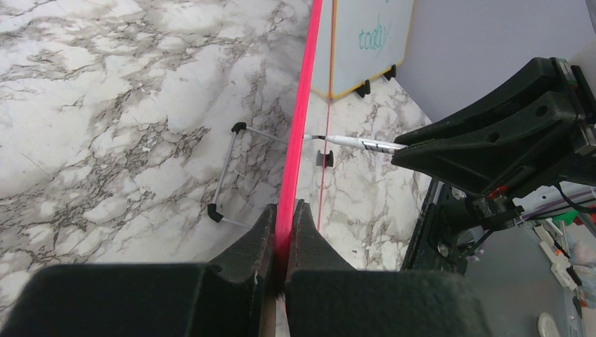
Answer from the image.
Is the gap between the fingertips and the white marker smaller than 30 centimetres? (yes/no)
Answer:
Yes.
